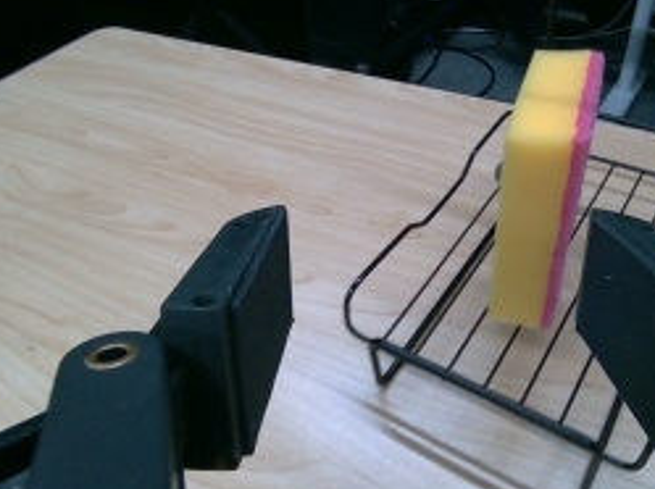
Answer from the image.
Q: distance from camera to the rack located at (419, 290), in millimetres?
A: ~341 millimetres.
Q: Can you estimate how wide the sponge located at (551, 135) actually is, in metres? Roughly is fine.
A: ~0.03 metres.
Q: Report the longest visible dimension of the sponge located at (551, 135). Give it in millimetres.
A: ~125 millimetres.
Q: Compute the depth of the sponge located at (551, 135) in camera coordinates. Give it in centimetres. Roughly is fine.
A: ~20 centimetres.
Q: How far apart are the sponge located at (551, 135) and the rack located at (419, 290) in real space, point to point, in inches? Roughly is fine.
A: ~6 inches.
